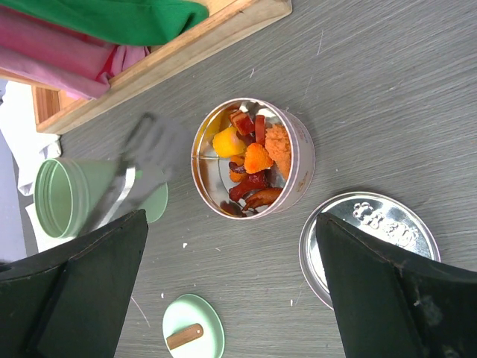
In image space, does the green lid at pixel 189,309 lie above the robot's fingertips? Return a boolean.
False.
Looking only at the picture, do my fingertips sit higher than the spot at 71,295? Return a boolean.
True.
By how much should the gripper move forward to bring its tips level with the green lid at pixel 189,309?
0.049m.
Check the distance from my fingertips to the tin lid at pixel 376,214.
0.218m.
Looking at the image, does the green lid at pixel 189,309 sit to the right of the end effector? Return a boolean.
False
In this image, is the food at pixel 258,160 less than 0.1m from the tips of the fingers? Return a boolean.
False
